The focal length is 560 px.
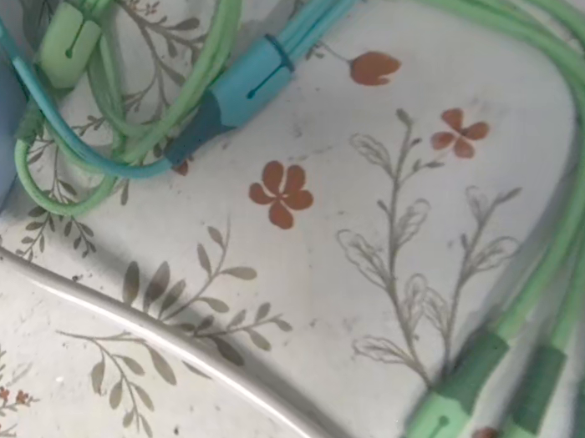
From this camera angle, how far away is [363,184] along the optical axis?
16.6 centimetres

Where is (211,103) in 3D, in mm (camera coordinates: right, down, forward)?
(-22, -29, 154)

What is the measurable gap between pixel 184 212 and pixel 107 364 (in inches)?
1.94

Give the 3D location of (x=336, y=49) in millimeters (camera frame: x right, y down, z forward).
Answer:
(10, -44, 167)

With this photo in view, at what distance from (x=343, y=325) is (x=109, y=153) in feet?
0.27

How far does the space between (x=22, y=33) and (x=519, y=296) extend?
0.509 ft

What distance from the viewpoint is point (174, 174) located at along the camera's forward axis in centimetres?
16.6

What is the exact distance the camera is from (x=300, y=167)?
0.17 m

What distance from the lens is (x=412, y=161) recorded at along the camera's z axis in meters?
0.17

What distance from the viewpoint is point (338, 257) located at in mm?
166

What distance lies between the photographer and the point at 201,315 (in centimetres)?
16.5

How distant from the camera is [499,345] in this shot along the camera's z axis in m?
0.16

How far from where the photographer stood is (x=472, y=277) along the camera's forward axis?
0.17m

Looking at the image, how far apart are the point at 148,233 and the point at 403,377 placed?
7.6cm

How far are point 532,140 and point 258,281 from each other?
0.245 feet

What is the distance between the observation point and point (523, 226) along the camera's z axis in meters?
0.17

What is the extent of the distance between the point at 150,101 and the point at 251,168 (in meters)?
0.04

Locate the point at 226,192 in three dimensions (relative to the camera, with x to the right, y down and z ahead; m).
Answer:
(-0.020, -0.007, 0.166)
